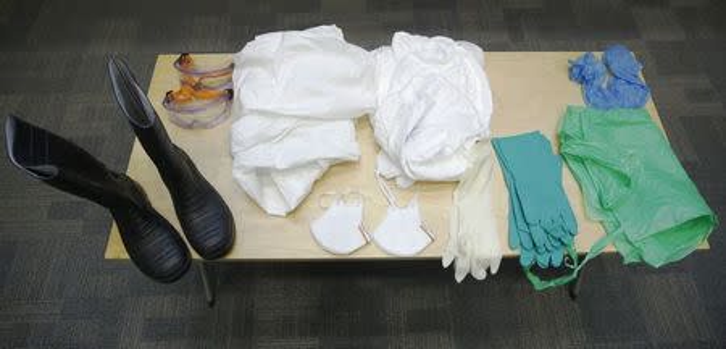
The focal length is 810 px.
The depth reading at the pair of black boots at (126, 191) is 5.1 feet.
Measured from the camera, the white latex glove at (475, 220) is 5.3 feet away.
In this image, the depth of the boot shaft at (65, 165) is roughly 4.9 feet.
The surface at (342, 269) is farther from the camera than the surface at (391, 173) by 1.1 feet.
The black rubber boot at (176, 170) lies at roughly 5.1 feet from the camera.
